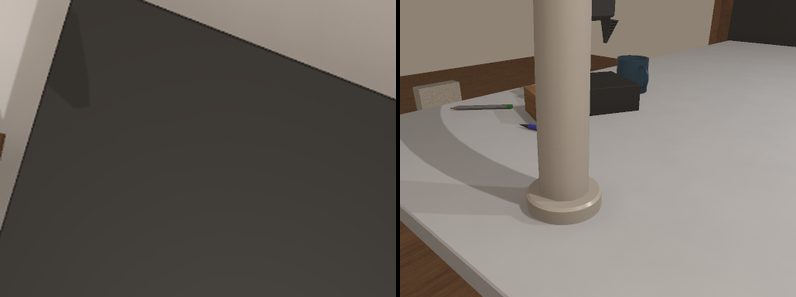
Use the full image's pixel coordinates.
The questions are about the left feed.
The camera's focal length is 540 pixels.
<question>depth of the box at (256,269)
I need it in meters. Leave out the unit.</question>
<answer>0.167</answer>
<question>What's the range from the camera to the surface at (71,188), in meters? Leave out the unit.</question>
<answer>0.159</answer>
<question>distance from camera to the surface at (212,102), in meters? Leave out the unit.</question>
<answer>0.157</answer>
<question>distance camera the surface at (366,51)
I need it in meters. Leave out the unit.</question>
<answer>0.216</answer>
<question>What is the true 3D distance from the surface at (13,118) to the box at (256,269), in meters? Leave out the unit.</question>
<answer>0.113</answer>
